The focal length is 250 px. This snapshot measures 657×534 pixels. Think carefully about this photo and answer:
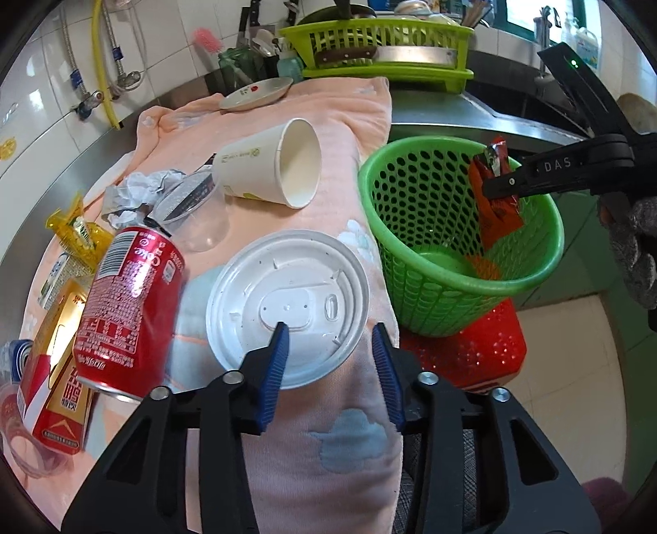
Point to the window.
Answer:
(529, 16)

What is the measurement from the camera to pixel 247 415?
0.064 m

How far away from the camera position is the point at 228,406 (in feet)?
0.205

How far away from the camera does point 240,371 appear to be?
83 mm

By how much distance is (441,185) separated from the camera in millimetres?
385

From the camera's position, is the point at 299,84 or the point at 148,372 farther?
the point at 299,84

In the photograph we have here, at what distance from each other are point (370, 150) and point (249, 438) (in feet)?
1.148

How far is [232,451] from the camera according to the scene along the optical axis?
0.046m

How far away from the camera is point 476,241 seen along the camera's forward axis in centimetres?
41.8

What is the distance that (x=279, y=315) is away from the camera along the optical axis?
0.141 metres

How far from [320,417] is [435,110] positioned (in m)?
0.475

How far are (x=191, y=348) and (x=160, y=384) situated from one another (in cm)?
3.4

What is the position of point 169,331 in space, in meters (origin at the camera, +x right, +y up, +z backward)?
(-0.107, -0.044, -0.141)

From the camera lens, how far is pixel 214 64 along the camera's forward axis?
0.478 meters

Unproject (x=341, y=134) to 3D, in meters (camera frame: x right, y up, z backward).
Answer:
(0.015, 0.168, -0.295)

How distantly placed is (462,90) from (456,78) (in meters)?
0.061

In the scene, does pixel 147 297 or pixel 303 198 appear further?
pixel 303 198

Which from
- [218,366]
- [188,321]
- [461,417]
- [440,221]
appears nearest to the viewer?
[461,417]
